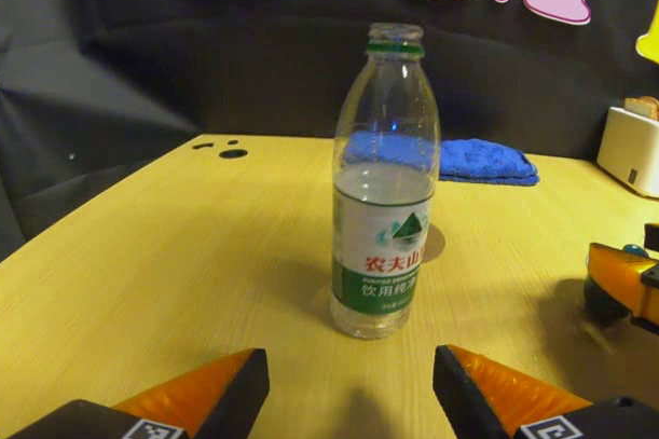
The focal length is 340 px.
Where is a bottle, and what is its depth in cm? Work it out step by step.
Pixel: (385, 165)
Opposite edges: (332, 180), (436, 181)
Size in pixels = √((436 − 332)² + (181 − 180)²) = 104 px
True size ≈ 5.7 cm
Depth = focal length × true size / size in pixels = 340 × 5.7 / 104 = 18.6 cm
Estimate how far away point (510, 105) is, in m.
0.57
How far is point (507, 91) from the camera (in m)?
0.56
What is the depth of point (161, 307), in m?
0.24
